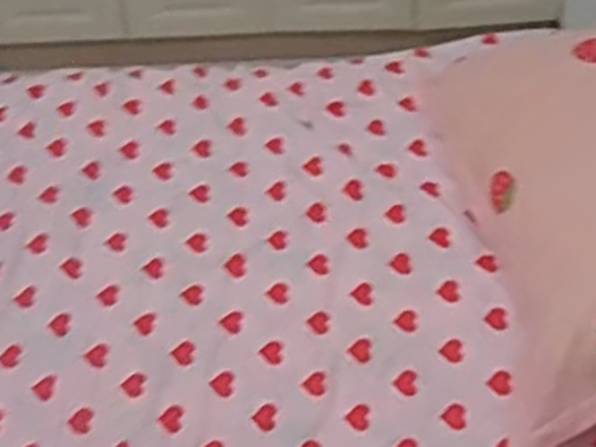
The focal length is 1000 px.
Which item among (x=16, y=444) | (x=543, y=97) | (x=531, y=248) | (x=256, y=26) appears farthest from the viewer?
(x=256, y=26)

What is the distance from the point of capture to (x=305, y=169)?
1.590 meters

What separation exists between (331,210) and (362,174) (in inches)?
3.70

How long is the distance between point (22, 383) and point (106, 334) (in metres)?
0.126

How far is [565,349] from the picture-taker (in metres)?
1.291

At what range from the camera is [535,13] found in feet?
8.036

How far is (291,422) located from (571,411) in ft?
1.129

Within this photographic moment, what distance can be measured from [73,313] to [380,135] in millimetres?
577

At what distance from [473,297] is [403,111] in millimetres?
406

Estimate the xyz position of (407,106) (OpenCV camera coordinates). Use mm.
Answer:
(186, -200, 1688)

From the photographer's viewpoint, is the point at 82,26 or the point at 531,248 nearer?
the point at 531,248

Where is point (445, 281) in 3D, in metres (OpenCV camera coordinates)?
(0.211, 0.083, 1.429)

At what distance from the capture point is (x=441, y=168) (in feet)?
5.166

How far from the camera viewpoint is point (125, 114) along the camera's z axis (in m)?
1.698

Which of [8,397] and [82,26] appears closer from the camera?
[8,397]

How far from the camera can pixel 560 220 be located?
4.677ft

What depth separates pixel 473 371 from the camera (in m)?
1.325

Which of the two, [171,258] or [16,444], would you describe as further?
[171,258]

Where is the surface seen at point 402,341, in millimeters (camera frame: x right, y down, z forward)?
(142, 160, 1363)

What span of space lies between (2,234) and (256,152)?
415 millimetres

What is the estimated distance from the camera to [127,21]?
252.8 centimetres

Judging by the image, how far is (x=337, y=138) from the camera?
1.640 m

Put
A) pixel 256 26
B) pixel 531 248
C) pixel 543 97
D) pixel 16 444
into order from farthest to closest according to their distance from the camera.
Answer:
pixel 256 26 > pixel 543 97 > pixel 531 248 > pixel 16 444
